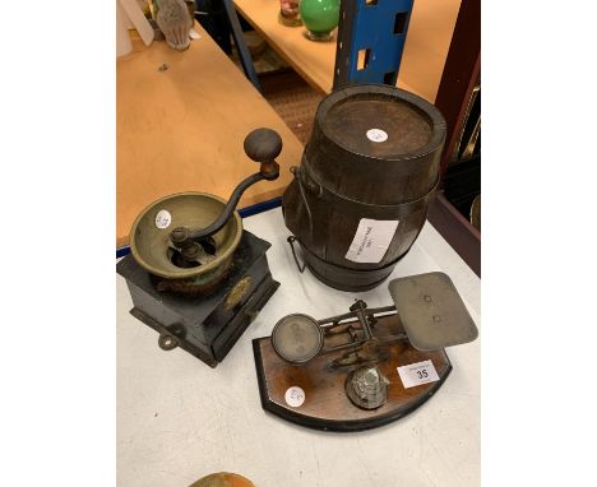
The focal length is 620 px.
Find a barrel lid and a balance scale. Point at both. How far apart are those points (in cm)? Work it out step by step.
Barrel lid: at (382, 121), depth ≈ 62.6 cm
Balance scale: at (362, 358), depth ≈ 66.4 cm
Difference across the image ≈ 24.7 cm
Depth difference = 66.4 - 62.6 = 3.8 cm
Straight-line distance = √(difference across the image² + depth difference²) = √(24.7² + 3.8²) = 25.0 cm
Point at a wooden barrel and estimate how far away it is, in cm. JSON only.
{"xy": [364, 182], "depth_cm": 60.0}
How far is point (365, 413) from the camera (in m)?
0.64
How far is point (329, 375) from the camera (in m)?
0.66
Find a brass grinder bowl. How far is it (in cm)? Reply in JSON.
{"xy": [190, 218], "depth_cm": 65.7}
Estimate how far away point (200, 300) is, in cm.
62.8
